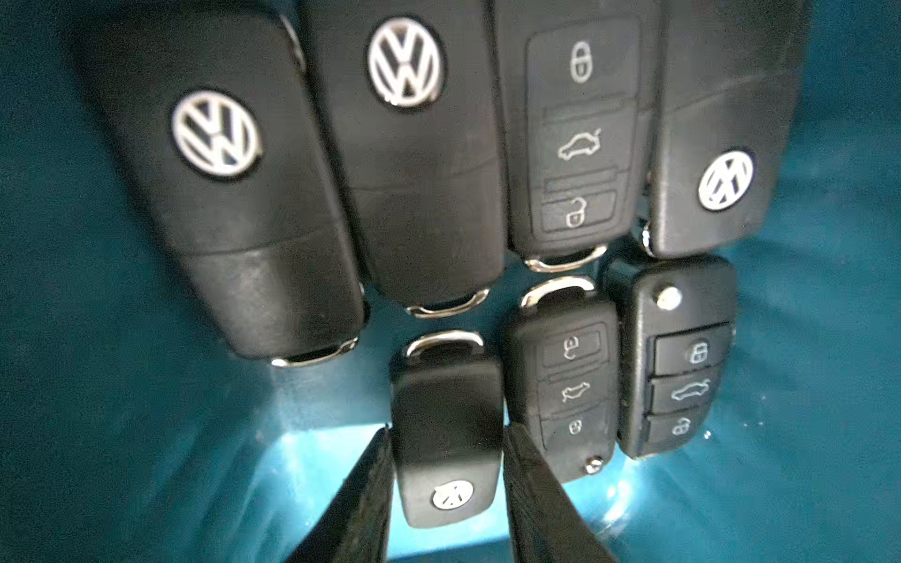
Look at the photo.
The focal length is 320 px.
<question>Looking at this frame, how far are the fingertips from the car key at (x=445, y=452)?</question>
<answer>0.4 in</answer>
